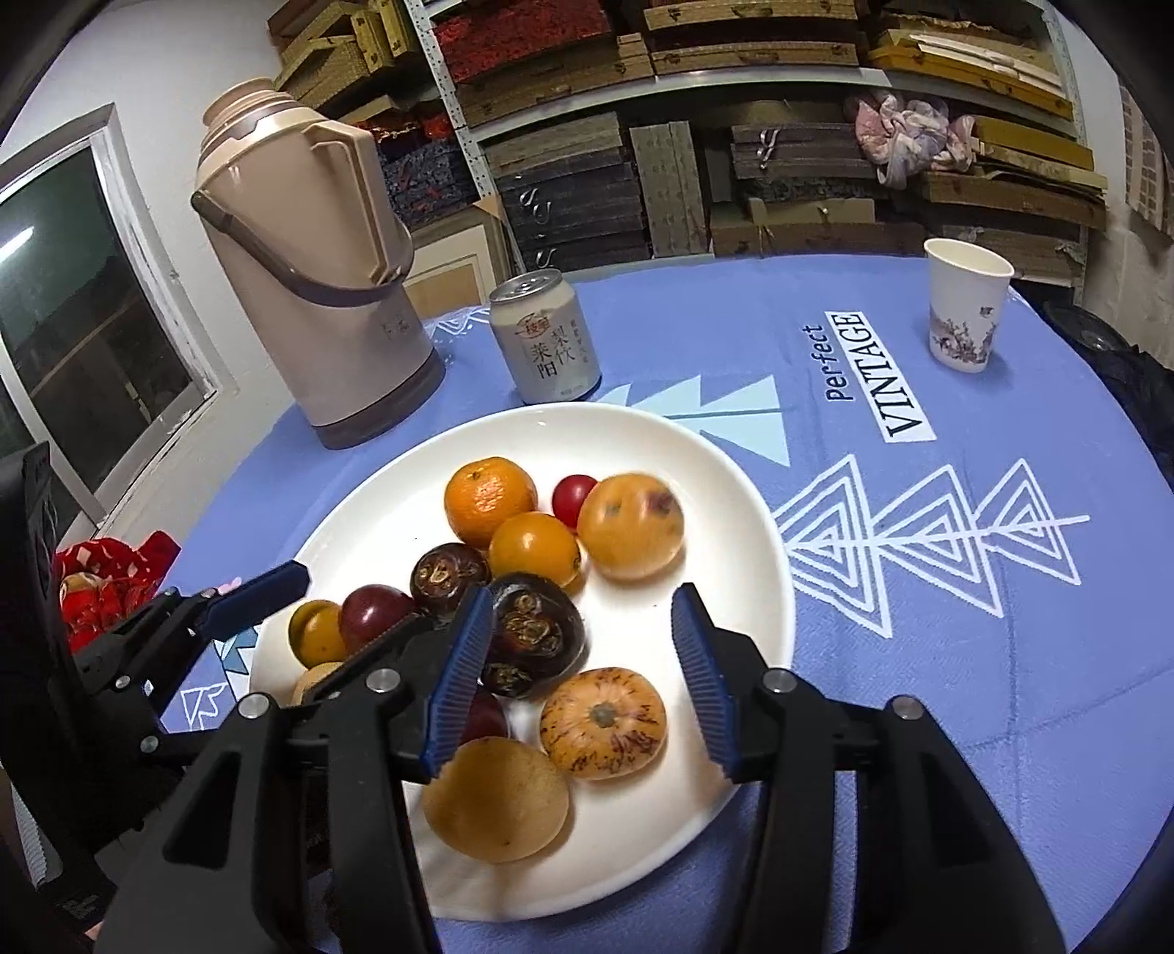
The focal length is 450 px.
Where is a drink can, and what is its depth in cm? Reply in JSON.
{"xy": [536, 316], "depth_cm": 27.8}
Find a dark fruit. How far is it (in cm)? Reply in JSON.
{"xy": [540, 637], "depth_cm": 15.4}
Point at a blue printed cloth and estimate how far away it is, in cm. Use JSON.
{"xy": [952, 604], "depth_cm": 13.8}
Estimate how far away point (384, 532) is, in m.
0.255
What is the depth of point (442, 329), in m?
0.510
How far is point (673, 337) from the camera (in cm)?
35.4
